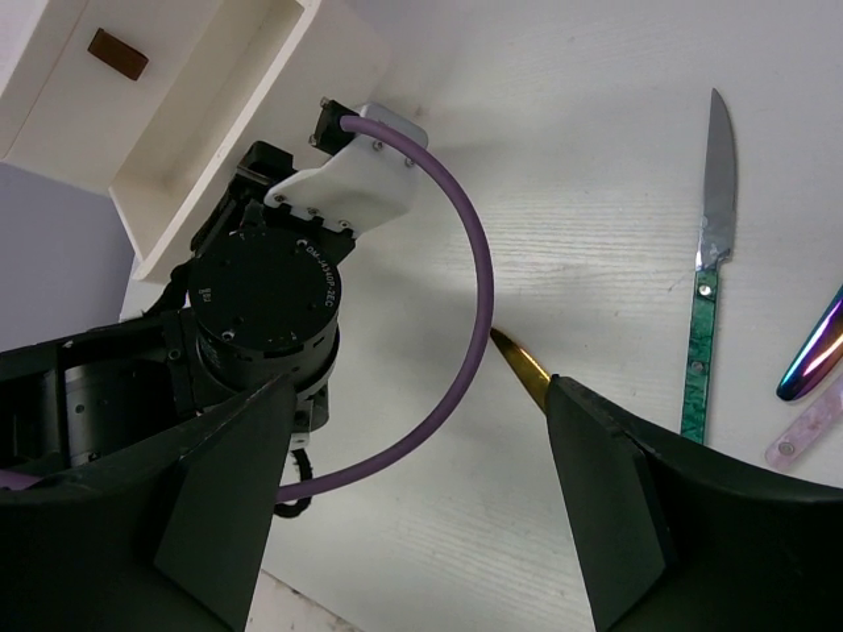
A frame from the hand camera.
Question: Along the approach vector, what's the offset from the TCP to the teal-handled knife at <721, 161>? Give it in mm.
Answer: Still 199 mm.

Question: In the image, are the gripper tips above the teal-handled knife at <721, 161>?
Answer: No.

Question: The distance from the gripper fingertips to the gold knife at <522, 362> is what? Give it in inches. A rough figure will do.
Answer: 9 in in a straight line.

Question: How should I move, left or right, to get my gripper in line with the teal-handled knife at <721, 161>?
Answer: For the teal-handled knife at <721, 161>, it's right.

